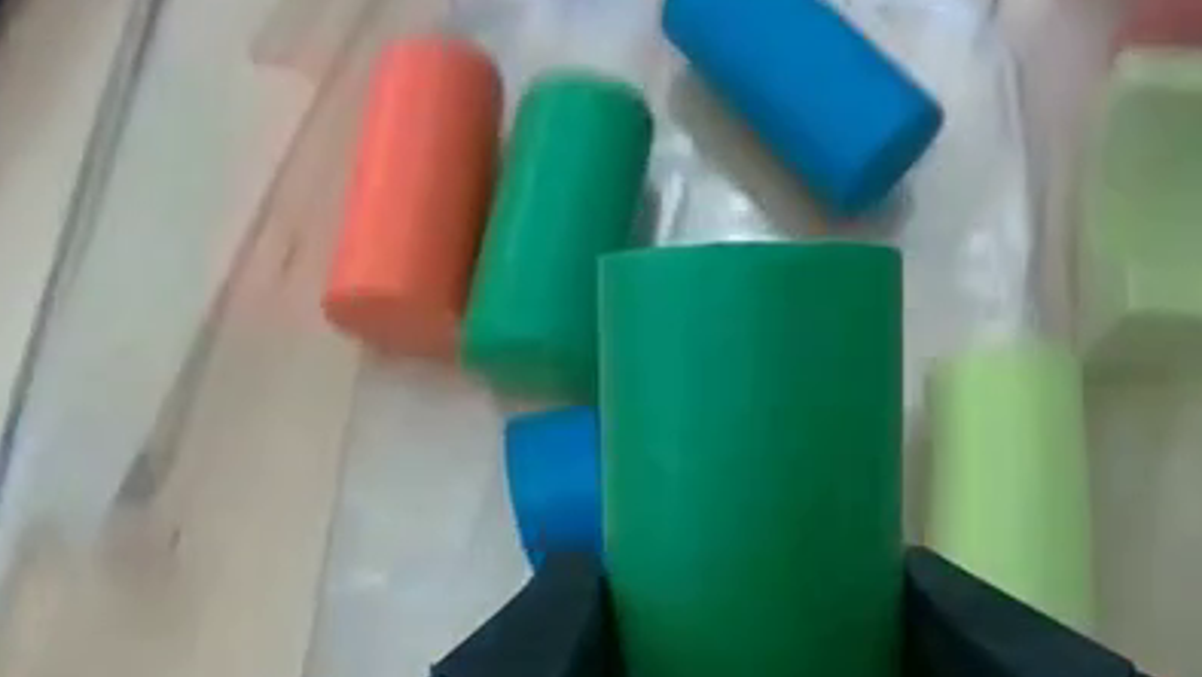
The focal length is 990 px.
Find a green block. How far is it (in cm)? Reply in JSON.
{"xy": [1182, 309], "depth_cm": 18.3}
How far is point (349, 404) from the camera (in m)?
0.219
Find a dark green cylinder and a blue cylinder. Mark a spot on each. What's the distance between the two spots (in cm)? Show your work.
Dark green cylinder: pixel (748, 324), depth ≈ 8.2 cm
Blue cylinder: pixel (797, 68), depth ≈ 20.4 cm
Gap across the image ≈ 6.9 cm
Depth gap = 20.4 - 8.2 = 12.2 cm
Total distance = sqrt(gap across the image^2 + depth gap^2) = sqrt(6.9^2 + 12.2^2) = 14.0 cm
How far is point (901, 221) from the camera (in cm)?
22.5
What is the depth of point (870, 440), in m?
0.085
